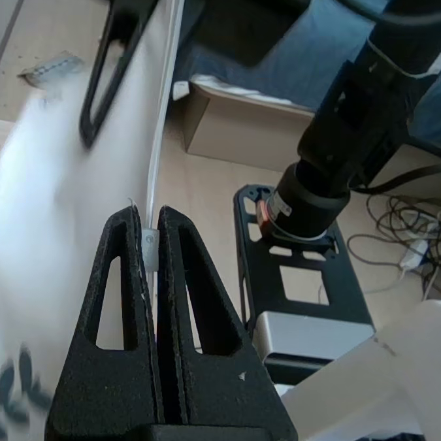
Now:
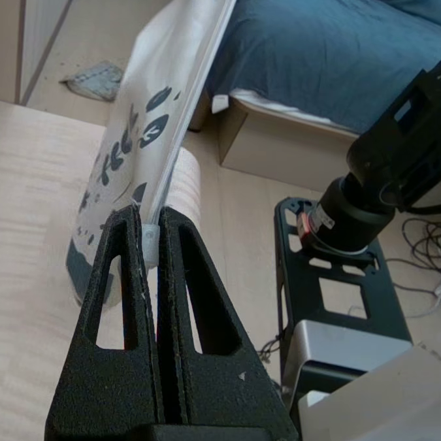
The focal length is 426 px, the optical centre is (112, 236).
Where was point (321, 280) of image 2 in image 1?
[282, 268]
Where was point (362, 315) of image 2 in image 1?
[324, 302]
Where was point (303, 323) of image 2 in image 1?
[265, 315]
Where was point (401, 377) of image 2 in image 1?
[356, 372]
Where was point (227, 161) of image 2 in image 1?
[192, 147]
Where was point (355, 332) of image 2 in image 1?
[317, 320]
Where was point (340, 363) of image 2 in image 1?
[304, 353]
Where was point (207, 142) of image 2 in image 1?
[171, 129]
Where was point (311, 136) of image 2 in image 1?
[273, 118]
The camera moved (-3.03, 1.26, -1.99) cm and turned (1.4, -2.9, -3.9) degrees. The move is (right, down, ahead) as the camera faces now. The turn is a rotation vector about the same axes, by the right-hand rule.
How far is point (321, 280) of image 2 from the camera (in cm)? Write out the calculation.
Match in image 1: (282, 268)
Lens distortion: small
With the camera's turn undone = (282, 268) rotated by (-1.4, 2.9, 3.9) degrees = (305, 292)
Parallax in x = 305 - 321 = -16 px
Pixels from centre = 305 - 112 = 193 px
Depth = (focal length * move right - pixels from centre * move ahead) / parallax = (426 * (-3.03) - 193 * (-1.99)) / (-16) = (-1290.78 - (-384.07)) / (-16) = -906.71 / (-16) = 56.7 cm
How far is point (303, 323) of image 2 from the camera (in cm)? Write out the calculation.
Match in image 1: (265, 315)
Lens distortion: small
With the camera's turn undone = (265, 315) rotated by (-1.4, 2.9, 3.9) degrees = (284, 339)
Parallax in x = 284 - 303 = -19 px
Pixels from centre = 284 - 112 = 172 px
Depth = (focal length * move right - pixels from centre * move ahead) / parallax = (426 * (-3.03) - 172 * (-1.99)) / (-19) = (-1290.78 - (-342.28)) / (-19) = -948.5 / (-19) = 49.9 cm
